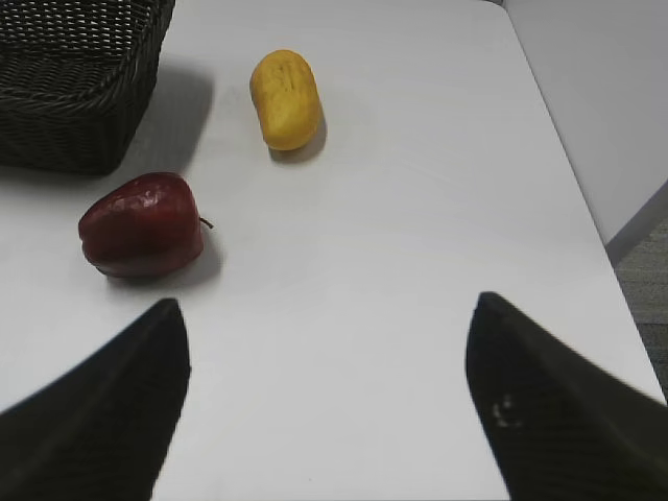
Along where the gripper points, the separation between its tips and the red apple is 20.7 cm.
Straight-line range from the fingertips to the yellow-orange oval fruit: 35.2 cm.
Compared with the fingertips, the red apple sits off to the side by 11.9 cm to the left.
